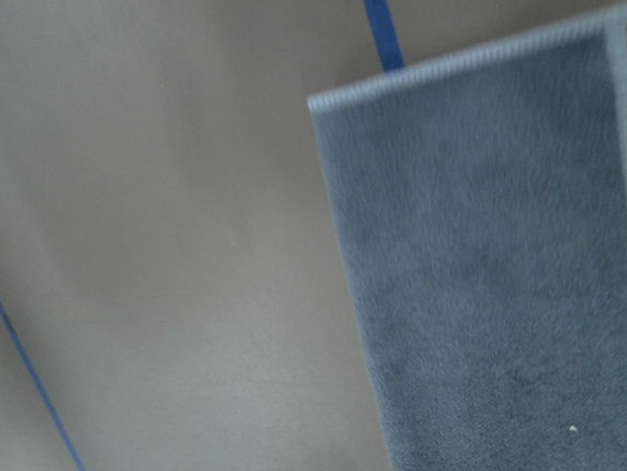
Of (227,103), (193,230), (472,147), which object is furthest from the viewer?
(193,230)

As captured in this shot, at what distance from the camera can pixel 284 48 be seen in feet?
0.780

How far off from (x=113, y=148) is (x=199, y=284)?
0.100 metres

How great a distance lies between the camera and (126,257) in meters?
0.342

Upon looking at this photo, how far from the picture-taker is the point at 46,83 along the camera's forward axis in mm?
319

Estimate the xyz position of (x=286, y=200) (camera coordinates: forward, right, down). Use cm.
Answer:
(26.6, -1.4, -1.9)

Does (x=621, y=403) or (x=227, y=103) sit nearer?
(x=621, y=403)

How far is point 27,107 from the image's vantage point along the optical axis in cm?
33.4

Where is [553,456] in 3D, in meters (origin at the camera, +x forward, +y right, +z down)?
(0.246, 0.119, 0.110)

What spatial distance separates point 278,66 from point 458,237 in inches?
4.65

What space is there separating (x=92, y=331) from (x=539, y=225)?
1.084ft

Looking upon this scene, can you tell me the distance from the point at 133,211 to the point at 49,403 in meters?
0.242

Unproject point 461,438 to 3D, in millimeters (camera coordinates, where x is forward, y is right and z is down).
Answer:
(266, 80, 109)

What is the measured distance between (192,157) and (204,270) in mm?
72

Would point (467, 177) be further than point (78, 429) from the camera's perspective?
No

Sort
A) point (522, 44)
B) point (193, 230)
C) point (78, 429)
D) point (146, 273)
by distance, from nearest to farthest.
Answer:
point (522, 44), point (193, 230), point (146, 273), point (78, 429)

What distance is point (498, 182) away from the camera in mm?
214

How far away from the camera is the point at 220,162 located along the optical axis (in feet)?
0.912

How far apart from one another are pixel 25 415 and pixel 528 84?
1.641ft

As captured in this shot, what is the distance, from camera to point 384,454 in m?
0.296

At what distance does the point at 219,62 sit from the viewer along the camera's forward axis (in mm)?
257

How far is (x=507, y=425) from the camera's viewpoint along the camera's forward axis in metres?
0.250

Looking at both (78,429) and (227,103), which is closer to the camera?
(227,103)
